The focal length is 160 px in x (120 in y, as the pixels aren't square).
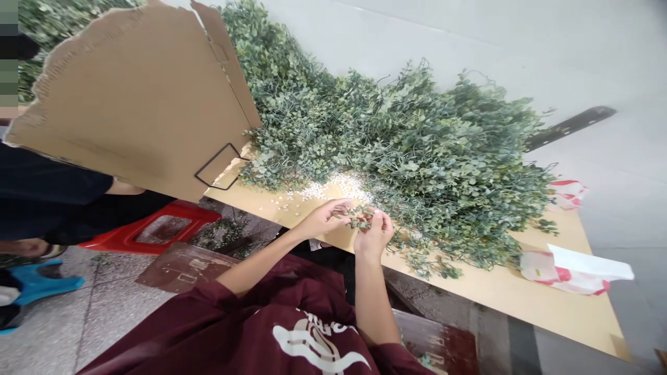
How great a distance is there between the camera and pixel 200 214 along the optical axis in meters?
1.01

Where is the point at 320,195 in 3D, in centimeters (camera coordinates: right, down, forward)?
(-1.5, 3.2, 48.6)

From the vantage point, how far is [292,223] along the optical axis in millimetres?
434

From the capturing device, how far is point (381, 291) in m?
0.32

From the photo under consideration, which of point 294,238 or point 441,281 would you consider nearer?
point 294,238

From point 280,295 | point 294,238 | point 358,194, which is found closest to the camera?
point 294,238

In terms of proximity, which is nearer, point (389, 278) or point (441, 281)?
point (441, 281)

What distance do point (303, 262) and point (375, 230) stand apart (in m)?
0.30

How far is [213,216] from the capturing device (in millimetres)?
1120

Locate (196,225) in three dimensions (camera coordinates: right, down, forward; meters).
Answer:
(-0.774, 0.295, 0.980)

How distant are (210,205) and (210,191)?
2.956 feet

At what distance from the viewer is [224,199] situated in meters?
0.46

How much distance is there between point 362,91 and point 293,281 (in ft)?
2.42

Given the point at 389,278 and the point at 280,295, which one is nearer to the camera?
the point at 280,295

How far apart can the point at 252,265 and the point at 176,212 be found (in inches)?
32.68

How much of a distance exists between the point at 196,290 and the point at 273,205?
0.843 feet

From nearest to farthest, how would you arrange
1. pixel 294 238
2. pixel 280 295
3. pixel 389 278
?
pixel 294 238
pixel 280 295
pixel 389 278

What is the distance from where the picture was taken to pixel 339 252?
556 millimetres

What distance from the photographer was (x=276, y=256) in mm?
341

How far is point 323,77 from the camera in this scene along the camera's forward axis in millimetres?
514

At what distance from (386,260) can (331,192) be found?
10.84 inches

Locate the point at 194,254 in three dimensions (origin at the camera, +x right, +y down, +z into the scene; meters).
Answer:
(-0.461, 0.309, 0.579)

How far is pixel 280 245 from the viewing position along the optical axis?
0.34 m
